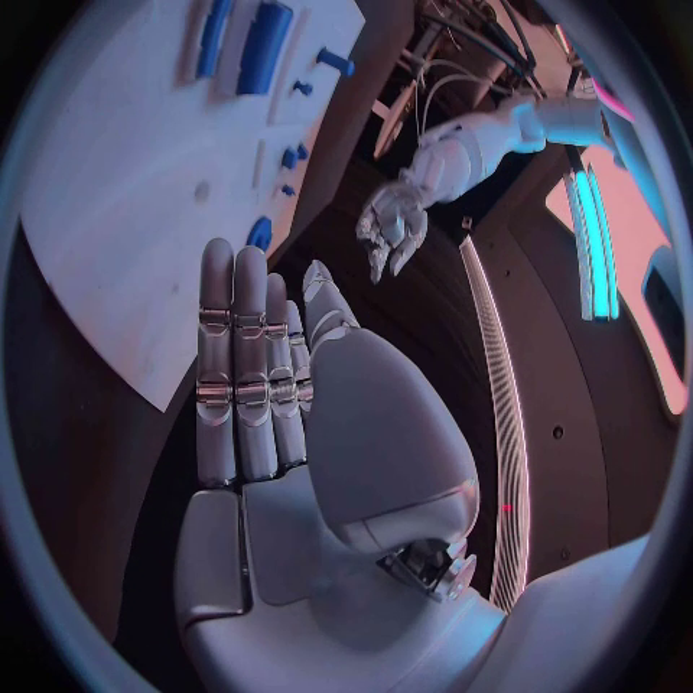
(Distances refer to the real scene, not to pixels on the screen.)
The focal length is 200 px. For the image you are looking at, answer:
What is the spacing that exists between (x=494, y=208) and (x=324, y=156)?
3096mm

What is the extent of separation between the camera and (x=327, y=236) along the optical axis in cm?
120.0

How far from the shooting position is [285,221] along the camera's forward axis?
38.0 centimetres

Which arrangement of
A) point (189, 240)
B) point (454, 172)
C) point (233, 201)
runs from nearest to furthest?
point (189, 240)
point (233, 201)
point (454, 172)

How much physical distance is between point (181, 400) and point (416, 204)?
46.2 centimetres

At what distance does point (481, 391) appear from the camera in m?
1.416

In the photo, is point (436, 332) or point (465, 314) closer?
point (436, 332)

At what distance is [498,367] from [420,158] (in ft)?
6.018

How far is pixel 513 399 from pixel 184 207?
1935 mm

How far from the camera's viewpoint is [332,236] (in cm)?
122.6

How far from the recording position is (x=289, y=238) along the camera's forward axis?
486 mm

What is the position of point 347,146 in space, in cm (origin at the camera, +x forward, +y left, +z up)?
(49.9, -1.9, 51.5)

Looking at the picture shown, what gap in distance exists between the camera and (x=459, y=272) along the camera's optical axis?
2181 millimetres

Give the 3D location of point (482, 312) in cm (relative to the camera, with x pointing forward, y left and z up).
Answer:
(185.2, -160.8, 30.7)

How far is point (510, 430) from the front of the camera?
111.3 centimetres

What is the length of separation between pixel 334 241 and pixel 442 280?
1220 mm

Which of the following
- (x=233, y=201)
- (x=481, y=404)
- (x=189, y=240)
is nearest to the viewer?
(x=189, y=240)

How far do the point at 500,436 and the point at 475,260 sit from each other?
193.9 cm

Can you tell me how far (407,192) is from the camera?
0.270 m

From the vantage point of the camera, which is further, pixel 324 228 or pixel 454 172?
pixel 324 228

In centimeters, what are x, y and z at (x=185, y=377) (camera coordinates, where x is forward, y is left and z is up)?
(24.1, 24.0, -3.9)

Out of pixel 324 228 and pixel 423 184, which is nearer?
pixel 423 184

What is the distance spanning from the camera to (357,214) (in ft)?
4.892
